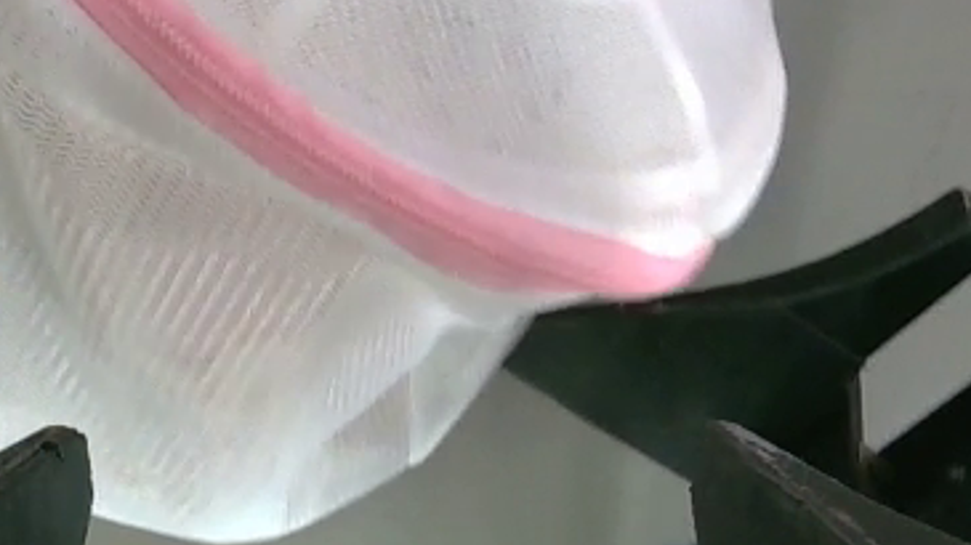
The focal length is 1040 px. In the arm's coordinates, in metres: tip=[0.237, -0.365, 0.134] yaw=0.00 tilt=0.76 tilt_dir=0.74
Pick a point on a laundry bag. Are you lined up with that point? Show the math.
Laundry bag: pixel (315, 35)
Where the gripper would land if lowered vertically: (312, 397)
Offset right in the image ~ -0.007 m
Offset up in the image ~ 0.058 m
Image right, in the arm's axes = (cos(yaw), sin(yaw)) = (cos(0.00), sin(0.00)) = (1.000, 0.000)
Image up, in the arm's axes = (-sin(yaw), cos(yaw)) = (0.000, 1.000)
Move = offset right * image right + offset up * image up = -0.007 * (1.000, 0.000) + 0.058 * (0.000, 1.000) = (-0.007, 0.058) m
New position = tip + move = (0.237, -0.365) + (-0.007, 0.058) = (0.230, -0.307) m
Length of the move = sqrt((-0.007)**2 + 0.058**2) = 0.058 m
Lined up (within 0.02 m)? 0.058 >= 0.02, so no
